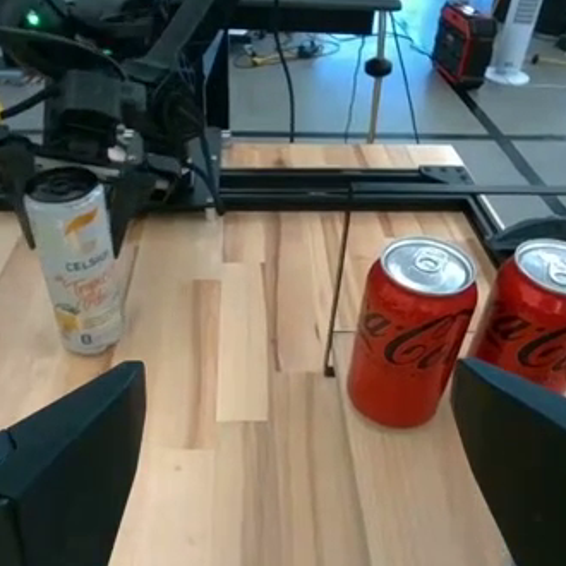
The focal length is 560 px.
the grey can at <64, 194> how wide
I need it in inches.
2
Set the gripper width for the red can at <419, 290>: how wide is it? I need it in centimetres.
6
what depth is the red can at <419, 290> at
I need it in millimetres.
306
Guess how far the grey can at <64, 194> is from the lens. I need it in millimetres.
409
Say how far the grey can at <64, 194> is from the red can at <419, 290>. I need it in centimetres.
26
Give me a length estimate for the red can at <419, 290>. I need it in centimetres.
13
